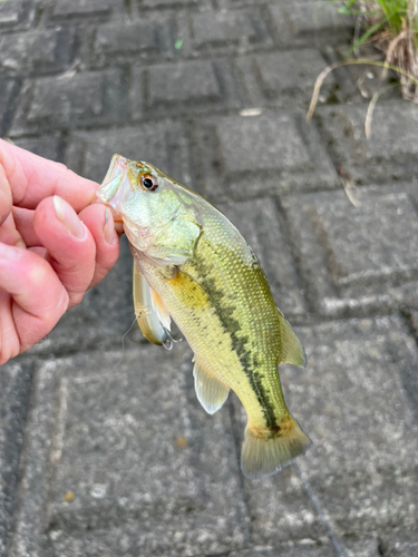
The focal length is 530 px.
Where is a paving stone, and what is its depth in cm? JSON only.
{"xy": [261, 155], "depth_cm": 90.7}
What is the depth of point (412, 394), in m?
0.66
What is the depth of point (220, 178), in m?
0.89
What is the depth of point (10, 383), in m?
0.68
